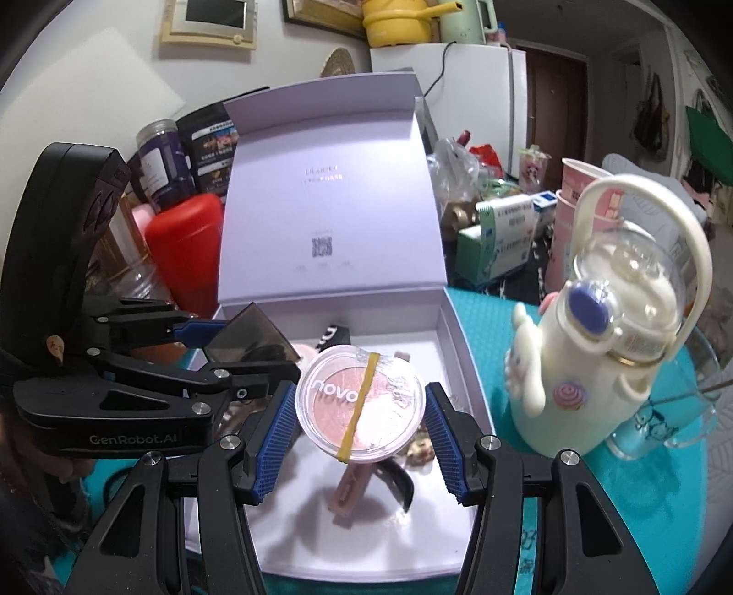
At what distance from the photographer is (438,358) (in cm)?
25.4

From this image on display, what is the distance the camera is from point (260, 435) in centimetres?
8.0

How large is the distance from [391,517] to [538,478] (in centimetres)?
13.1

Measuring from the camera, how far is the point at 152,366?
0.09 meters

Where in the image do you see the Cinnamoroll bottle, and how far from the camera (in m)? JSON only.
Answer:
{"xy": [600, 366], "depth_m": 0.100}

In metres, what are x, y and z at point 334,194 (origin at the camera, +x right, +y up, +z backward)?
(-0.027, 0.117, -0.262)

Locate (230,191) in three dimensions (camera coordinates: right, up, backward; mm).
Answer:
(-148, 137, -274)

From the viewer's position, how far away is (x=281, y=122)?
279mm

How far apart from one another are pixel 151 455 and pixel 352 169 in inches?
11.21

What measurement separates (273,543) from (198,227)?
11.35 inches

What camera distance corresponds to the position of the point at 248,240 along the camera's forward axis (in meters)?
0.26

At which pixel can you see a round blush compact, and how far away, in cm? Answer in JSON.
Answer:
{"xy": [361, 403], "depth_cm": 11.0}

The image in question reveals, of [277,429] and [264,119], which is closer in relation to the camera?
[277,429]

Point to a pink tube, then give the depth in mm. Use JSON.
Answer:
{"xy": [353, 488], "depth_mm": 143}

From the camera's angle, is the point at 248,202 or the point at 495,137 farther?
the point at 495,137

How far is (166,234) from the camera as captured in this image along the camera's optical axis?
0.749ft

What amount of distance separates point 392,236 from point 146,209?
304 mm

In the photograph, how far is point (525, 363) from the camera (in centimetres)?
14.3

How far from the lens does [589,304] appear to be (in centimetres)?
9.8

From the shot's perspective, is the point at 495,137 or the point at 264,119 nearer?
the point at 264,119
